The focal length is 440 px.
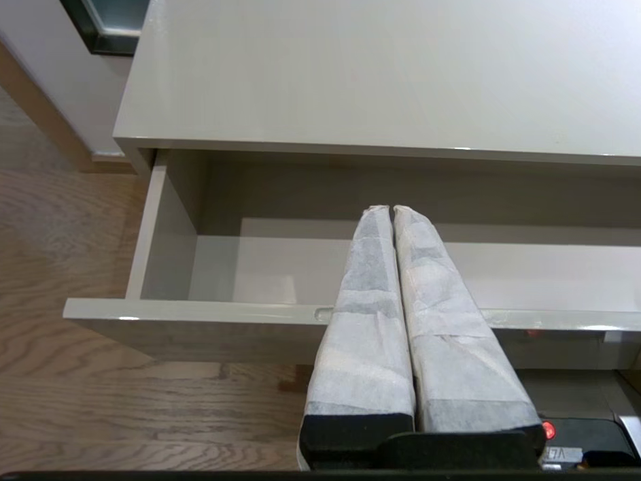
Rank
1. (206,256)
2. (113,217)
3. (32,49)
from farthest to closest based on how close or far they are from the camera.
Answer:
(113,217) → (32,49) → (206,256)

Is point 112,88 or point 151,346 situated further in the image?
point 112,88

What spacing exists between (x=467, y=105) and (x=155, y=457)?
855mm

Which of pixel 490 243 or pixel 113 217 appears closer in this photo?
pixel 490 243

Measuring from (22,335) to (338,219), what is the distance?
77.8cm

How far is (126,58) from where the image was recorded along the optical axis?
840 millimetres

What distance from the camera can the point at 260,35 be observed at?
20.65 inches

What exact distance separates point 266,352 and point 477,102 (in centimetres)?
36.7

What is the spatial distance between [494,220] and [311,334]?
38.6cm

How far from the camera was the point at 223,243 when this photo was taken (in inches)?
25.25

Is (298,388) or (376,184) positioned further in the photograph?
(298,388)

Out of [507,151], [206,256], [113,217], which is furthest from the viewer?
[113,217]

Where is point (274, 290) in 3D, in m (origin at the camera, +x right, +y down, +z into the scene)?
(-0.062, 0.070, 0.613)

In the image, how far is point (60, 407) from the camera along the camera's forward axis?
0.92m

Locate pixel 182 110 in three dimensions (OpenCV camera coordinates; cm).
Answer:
(-14.5, -13.8, 47.9)

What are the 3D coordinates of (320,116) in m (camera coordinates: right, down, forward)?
(0.001, -0.133, 0.477)

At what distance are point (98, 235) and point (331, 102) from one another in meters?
0.80

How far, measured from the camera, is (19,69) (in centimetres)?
85.8

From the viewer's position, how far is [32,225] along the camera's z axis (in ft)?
3.57

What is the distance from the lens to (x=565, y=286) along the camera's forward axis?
0.61m

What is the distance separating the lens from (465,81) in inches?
19.64

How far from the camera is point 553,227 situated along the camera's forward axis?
0.65 meters

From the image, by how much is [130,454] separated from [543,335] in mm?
832
